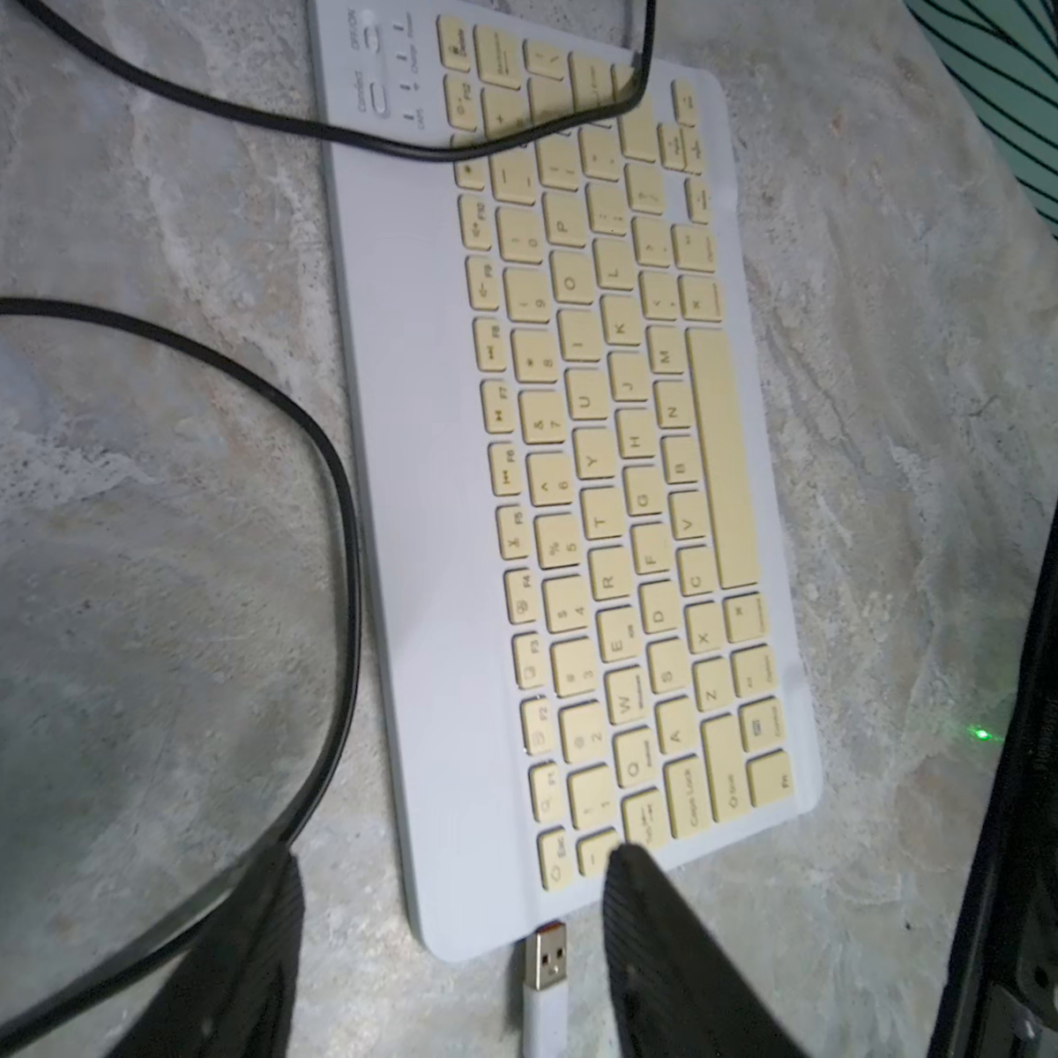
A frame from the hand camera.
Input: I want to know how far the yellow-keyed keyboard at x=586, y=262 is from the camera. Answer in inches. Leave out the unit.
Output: 7.3
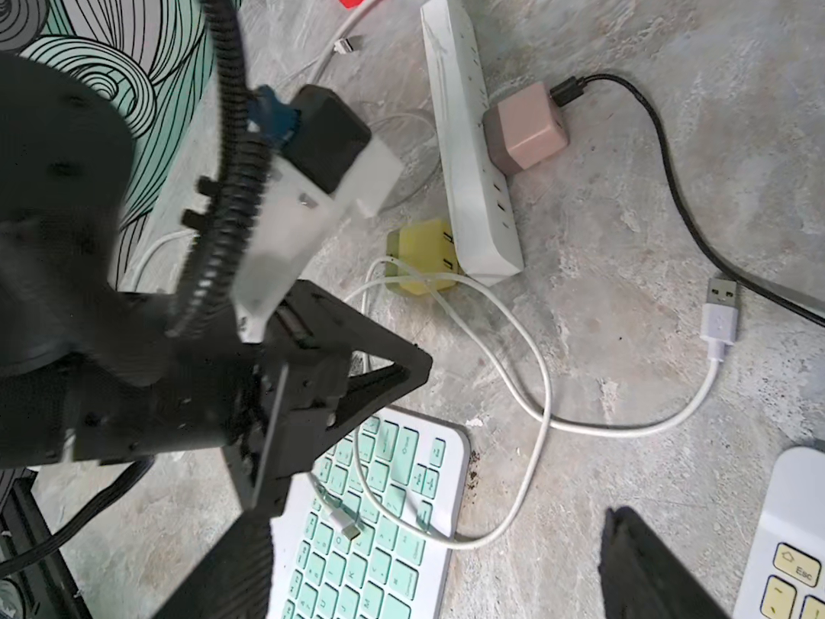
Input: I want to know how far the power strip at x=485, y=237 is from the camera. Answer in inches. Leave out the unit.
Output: 11.9
